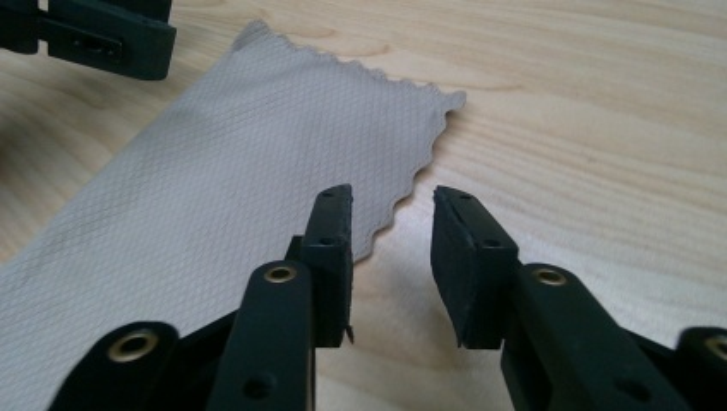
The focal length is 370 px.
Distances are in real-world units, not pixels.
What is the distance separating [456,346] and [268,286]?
7.1 centimetres

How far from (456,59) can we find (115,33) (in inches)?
5.50

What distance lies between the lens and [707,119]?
0.448 ft

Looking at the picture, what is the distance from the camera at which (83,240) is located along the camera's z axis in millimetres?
154

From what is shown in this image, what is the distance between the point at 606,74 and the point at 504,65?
0.040 m

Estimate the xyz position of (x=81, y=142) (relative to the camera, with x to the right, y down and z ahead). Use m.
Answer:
(-0.141, -0.032, 0.185)

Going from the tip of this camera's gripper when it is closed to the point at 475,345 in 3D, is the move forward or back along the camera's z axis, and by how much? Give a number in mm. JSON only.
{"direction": "back", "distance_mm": 35}

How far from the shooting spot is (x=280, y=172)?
0.509 ft

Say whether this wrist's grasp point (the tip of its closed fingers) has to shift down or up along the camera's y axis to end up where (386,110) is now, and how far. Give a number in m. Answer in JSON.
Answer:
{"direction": "up", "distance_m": 0.050}

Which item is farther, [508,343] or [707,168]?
[707,168]

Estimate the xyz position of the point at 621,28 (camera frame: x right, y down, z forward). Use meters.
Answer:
(0.115, -0.079, 0.164)

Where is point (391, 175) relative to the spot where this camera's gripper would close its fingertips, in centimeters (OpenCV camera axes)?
(0.3, -2.0, 3.3)

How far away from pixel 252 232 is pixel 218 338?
8.1 centimetres

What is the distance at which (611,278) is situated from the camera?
0.378ft

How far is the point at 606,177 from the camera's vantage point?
13.2cm

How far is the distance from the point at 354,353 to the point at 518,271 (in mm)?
66

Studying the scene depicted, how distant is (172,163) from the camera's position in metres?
0.168

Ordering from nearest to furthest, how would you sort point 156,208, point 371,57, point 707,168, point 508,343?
point 508,343, point 707,168, point 156,208, point 371,57

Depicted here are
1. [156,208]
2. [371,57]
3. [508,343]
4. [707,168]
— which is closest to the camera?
[508,343]

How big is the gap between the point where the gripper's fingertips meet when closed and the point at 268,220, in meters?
0.056

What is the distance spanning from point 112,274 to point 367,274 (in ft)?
0.328

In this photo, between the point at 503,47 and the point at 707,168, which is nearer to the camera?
the point at 707,168

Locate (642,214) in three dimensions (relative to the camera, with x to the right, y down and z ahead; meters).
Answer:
(0.094, 0.003, 0.123)

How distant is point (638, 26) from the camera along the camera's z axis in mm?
163

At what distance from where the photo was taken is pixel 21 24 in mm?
123

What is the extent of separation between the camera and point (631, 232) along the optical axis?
0.121 metres

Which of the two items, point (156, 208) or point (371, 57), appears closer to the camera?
point (156, 208)
